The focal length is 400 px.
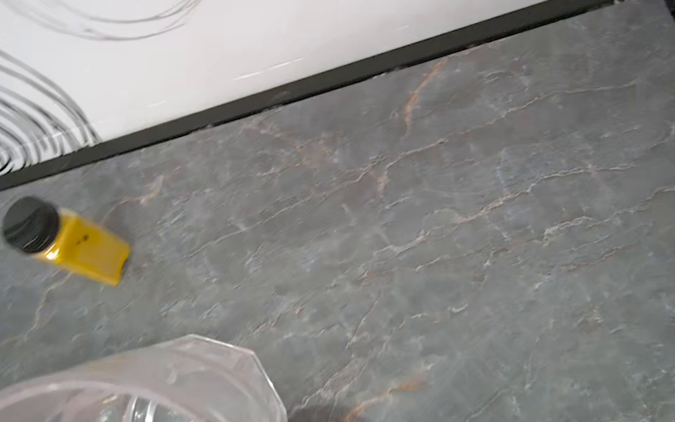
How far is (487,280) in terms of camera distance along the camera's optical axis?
13.23 inches

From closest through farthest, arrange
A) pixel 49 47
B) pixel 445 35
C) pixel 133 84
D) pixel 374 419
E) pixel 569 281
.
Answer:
pixel 374 419 → pixel 569 281 → pixel 49 47 → pixel 133 84 → pixel 445 35

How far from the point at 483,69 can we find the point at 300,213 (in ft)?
0.695

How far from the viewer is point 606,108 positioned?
38.0 cm

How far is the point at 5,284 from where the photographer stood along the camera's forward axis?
387 mm

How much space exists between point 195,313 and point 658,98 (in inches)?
16.86

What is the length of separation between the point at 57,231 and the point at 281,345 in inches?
7.87

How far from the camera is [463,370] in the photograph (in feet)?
1.024

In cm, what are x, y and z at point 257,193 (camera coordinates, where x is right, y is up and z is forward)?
(-8.0, 1.5, 39.1)

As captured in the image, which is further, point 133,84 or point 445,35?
point 445,35

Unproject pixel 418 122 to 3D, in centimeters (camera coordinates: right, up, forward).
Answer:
(7.2, 7.4, 39.8)

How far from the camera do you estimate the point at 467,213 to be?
1.177 feet

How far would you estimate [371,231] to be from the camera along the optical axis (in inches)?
14.29

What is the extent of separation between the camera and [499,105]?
1.293ft

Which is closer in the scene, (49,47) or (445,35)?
(49,47)

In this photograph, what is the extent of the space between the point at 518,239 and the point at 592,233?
5.2 centimetres

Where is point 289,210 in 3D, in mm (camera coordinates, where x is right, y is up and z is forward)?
(-47, -1, 379)

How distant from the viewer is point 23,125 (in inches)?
16.80

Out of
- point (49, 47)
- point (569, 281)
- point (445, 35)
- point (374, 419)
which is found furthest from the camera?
point (445, 35)

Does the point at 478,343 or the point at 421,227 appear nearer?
the point at 478,343

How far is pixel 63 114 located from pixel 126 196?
0.390 feet

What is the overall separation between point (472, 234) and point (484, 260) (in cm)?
2.2

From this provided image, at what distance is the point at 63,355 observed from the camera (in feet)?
1.149
